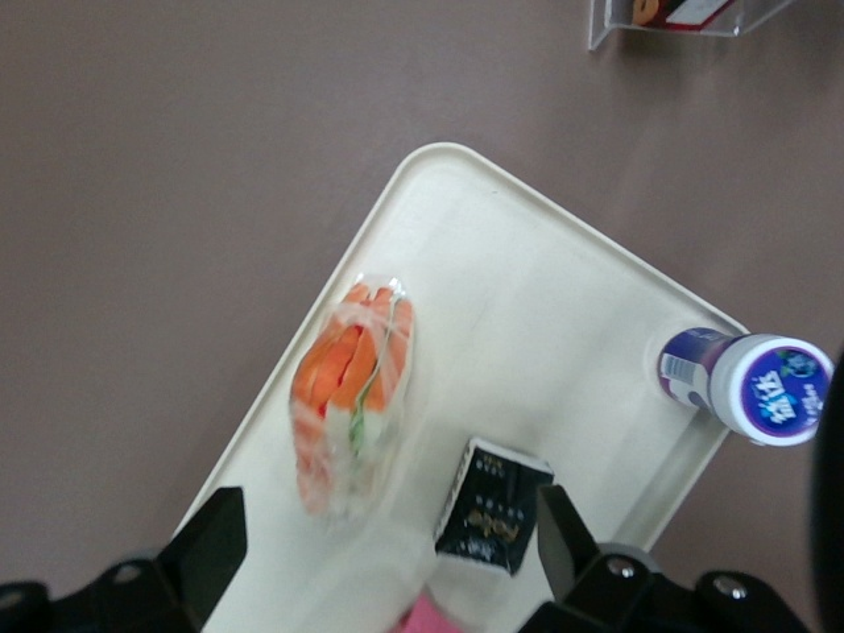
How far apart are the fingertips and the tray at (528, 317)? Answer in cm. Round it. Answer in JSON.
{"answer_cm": 19}
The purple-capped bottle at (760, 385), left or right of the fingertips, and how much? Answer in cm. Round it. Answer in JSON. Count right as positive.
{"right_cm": 17}
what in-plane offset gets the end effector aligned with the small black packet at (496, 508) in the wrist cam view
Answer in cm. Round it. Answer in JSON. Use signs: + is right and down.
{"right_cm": 5, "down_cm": 8}
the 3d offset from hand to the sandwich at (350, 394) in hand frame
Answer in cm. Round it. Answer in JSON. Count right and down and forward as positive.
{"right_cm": -2, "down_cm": -1, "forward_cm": 7}
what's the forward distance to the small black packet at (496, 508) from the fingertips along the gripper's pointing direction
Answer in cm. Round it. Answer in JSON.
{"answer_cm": 14}
